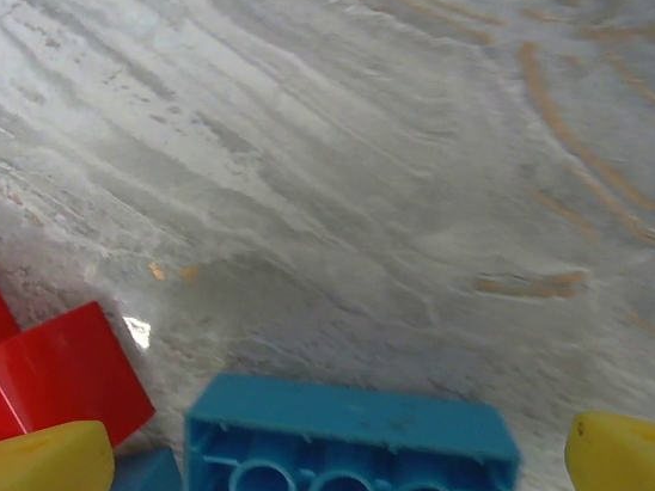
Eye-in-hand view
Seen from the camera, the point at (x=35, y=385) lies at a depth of 9.7cm.
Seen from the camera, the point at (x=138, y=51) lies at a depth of 10.2cm.
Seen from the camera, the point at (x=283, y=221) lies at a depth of 10.5cm.
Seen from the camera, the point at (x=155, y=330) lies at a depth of 11.1cm.
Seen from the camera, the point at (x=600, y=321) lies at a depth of 10.1cm.
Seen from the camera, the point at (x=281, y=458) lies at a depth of 9.0cm.
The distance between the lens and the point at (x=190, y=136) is 10.4cm.
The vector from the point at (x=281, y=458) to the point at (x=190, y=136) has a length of 7.0cm.
